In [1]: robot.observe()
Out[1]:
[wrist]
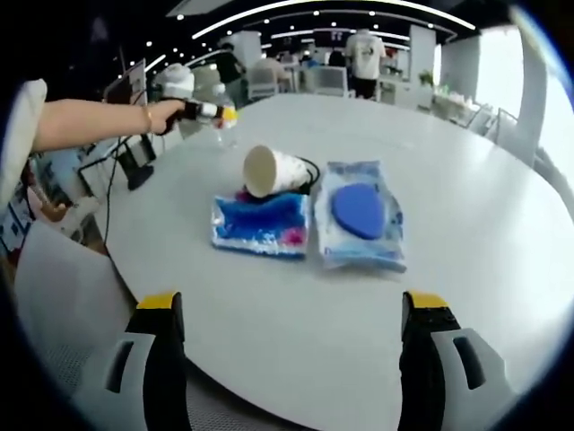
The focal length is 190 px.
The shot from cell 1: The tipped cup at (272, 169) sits 24.1 cm from the camera.
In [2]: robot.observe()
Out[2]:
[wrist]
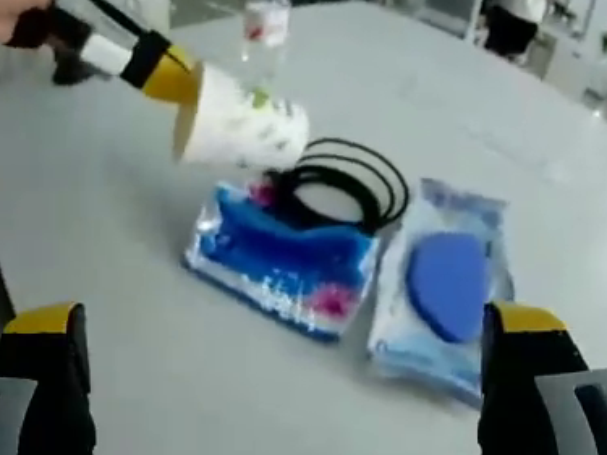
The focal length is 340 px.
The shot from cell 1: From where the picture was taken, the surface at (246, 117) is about 68.8 cm away.
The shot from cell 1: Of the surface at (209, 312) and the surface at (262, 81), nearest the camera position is the surface at (209, 312).
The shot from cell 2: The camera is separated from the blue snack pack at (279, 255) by 25.6 cm.
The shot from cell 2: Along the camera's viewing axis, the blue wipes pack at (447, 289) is 25.7 cm out.
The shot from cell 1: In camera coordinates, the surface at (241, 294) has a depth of 19.4 cm.
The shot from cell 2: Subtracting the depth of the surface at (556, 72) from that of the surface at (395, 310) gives -184.1 cm.
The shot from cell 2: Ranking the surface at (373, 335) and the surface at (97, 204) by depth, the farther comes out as the surface at (97, 204).
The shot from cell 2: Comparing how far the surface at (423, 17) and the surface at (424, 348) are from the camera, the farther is the surface at (423, 17).
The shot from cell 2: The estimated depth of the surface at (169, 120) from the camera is 36.7 cm.
